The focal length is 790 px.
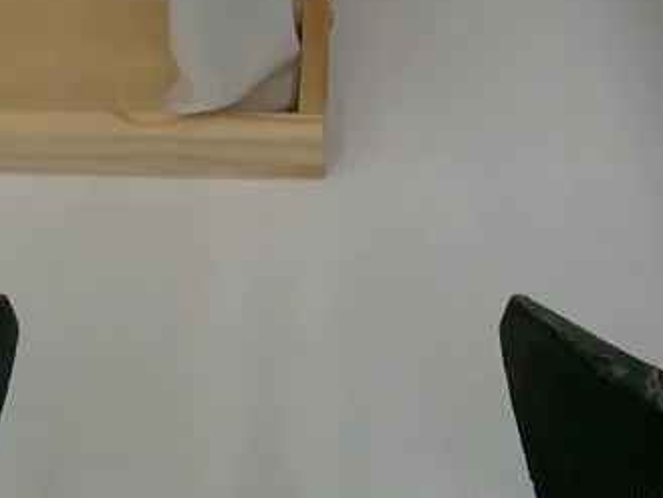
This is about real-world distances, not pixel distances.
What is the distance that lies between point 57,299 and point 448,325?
0.23 meters

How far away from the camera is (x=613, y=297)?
0.47m

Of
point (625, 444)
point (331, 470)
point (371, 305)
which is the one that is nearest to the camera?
point (625, 444)

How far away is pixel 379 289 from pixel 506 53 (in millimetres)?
197

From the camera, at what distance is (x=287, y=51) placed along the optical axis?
1.433 feet

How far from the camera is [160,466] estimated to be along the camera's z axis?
431 millimetres

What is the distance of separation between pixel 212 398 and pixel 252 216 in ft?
0.38

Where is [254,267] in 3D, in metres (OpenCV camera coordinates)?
(-0.047, 0.011, 0.478)

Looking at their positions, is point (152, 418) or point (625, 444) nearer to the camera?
point (625, 444)

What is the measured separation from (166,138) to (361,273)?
0.14 m

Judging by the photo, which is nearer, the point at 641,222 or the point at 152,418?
the point at 152,418

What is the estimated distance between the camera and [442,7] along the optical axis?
0.56 meters

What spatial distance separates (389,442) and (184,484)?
0.11 meters

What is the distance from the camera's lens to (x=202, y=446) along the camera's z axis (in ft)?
1.43

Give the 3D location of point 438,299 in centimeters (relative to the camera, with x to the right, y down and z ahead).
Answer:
(6.2, 2.9, 47.2)

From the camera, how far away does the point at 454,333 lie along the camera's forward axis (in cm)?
46.4

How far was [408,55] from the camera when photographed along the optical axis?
0.54 metres

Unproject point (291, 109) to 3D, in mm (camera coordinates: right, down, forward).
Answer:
(-26, -88, 493)

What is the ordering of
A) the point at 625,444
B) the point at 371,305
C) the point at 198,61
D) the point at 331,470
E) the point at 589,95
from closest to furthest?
the point at 625,444 < the point at 198,61 < the point at 331,470 < the point at 371,305 < the point at 589,95

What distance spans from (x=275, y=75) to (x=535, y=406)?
368 mm

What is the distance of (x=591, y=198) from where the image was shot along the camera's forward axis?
0.50 m

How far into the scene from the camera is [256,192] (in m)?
0.50
